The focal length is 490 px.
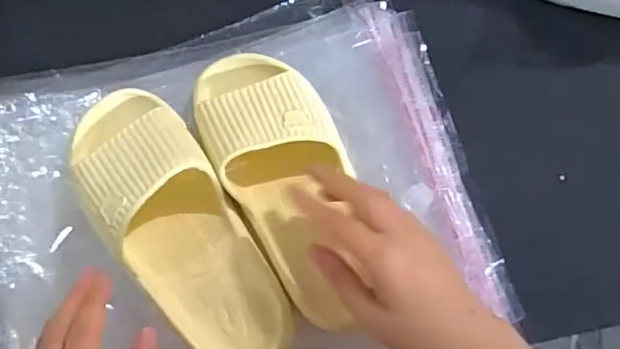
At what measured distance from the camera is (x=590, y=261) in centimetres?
71.4

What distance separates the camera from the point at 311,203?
12.95 inches

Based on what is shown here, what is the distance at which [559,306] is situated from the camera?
2.467ft

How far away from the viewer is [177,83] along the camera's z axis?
44.0cm

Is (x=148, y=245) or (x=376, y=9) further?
(x=376, y=9)

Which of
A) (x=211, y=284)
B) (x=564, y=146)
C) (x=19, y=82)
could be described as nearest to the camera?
(x=211, y=284)

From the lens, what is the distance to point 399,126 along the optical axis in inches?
16.70

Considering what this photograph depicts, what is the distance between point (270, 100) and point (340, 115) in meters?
0.07

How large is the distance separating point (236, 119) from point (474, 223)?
0.680ft

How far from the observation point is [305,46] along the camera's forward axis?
449mm

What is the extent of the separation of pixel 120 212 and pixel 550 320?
69.2cm

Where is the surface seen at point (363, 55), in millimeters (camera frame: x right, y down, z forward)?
(48, -106, 441)

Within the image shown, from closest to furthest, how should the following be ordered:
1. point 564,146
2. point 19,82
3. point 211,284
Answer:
point 211,284 → point 19,82 → point 564,146

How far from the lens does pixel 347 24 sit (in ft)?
1.47

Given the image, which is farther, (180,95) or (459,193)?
(180,95)

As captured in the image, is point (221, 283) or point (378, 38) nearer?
point (221, 283)

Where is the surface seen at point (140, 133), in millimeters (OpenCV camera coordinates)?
(-132, -32, 381)

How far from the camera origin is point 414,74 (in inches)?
16.77

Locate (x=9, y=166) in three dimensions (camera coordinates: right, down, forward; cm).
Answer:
(-24.9, -0.6, 40.2)

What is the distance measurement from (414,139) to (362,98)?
60mm

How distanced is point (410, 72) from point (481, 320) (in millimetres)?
223

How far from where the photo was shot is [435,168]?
40.5 cm

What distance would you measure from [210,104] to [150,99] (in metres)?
0.06
